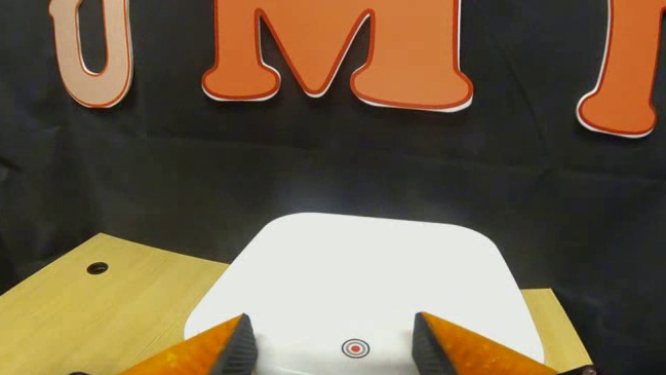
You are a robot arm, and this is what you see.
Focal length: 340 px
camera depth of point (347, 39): 323 millimetres.
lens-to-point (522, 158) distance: 373 millimetres.
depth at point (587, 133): 330 millimetres.
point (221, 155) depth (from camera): 452 millimetres.
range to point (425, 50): 315 millimetres.
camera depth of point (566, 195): 388 millimetres.
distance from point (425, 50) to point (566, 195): 307 millimetres.
